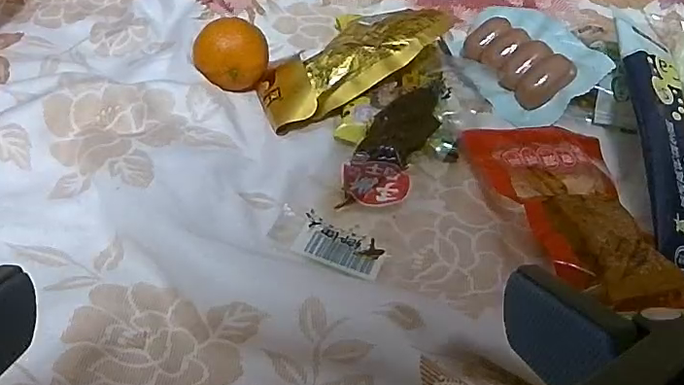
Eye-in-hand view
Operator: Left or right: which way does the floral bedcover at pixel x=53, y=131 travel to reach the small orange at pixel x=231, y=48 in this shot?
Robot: Right.
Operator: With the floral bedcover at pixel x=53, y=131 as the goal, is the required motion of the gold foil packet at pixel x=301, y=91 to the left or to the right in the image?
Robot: Left.
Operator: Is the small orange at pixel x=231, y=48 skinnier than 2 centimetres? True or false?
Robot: False.
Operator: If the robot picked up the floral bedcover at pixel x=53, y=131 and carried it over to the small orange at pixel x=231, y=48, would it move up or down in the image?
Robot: Up.
